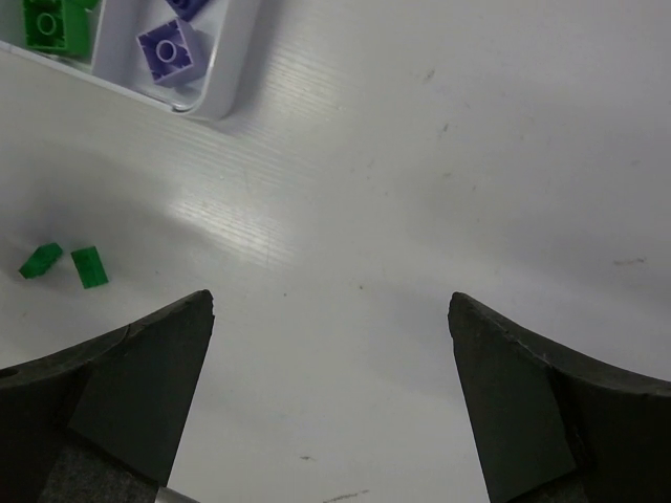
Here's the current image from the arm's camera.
1. Is the green lego at (47, 254) farther from the right or left edge of the photo?
Right.
2. Measuring in pixels up from the bottom edge of the photo, is the green lego at (47, 254) at a lesser height than the green brick at (57, 23)?
Yes.
3. Seen through the back of a slide of this image, which side holds the green lego at (47, 254), right or left?
Right.
4. Scanning sideways across the image, starting from which edge, left or right, would the green brick at (57, 23) turn up later?
Right.
5. Sorting the image centre and the green brick at (57, 23) by x ascending, which comes first, the centre or the object?
The object.
